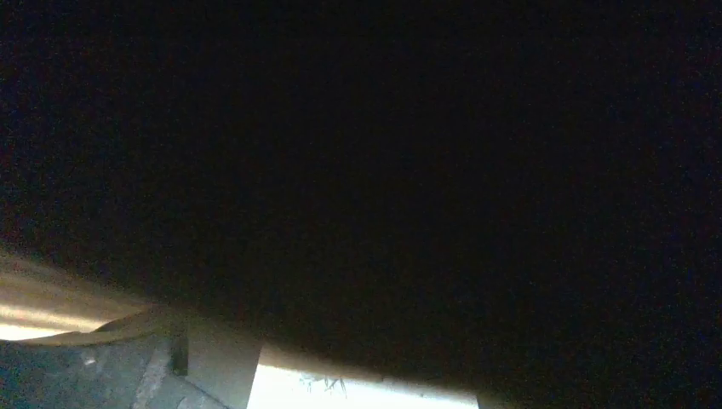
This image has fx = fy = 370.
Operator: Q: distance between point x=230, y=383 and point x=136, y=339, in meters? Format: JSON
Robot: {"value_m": 0.048}
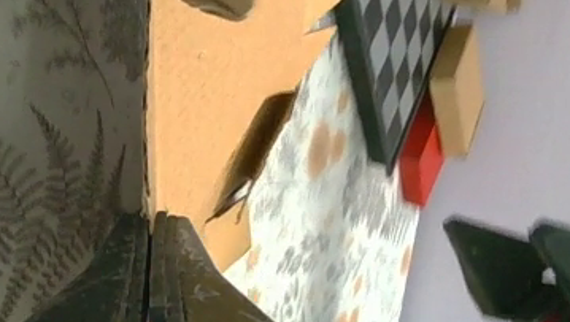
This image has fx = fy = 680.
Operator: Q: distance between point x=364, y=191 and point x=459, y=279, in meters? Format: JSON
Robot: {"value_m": 0.272}
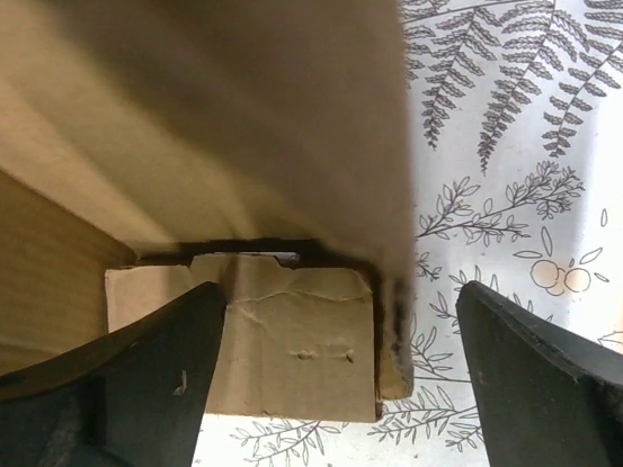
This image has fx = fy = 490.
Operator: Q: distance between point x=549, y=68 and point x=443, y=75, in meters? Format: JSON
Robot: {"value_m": 0.033}
